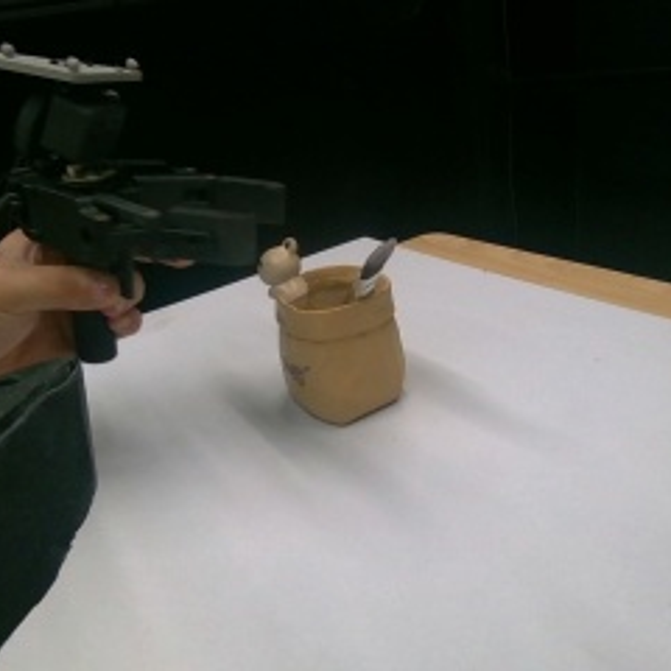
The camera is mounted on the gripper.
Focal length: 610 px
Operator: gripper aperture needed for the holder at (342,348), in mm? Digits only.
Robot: 73
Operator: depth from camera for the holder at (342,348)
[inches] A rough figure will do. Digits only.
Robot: 14
